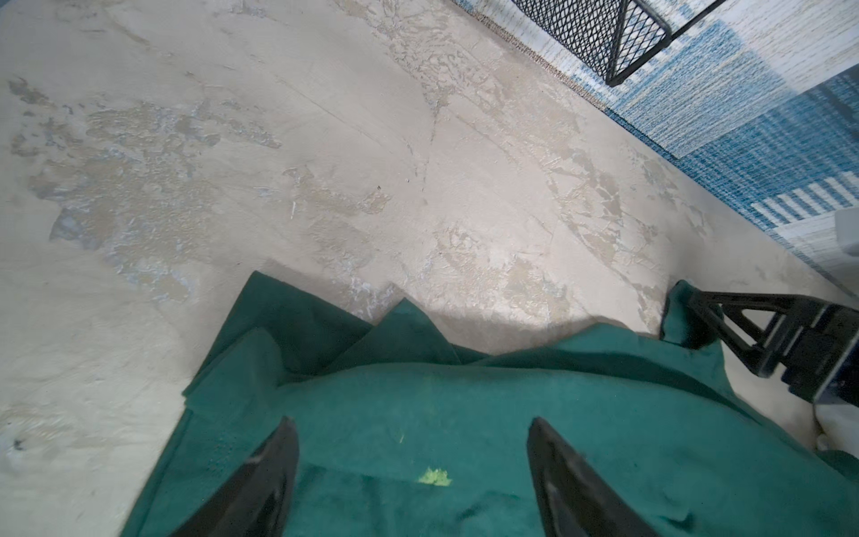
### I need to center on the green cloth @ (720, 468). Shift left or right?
right

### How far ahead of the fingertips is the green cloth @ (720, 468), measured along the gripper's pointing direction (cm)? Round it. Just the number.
9

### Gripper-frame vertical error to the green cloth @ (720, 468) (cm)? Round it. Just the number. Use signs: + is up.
-18

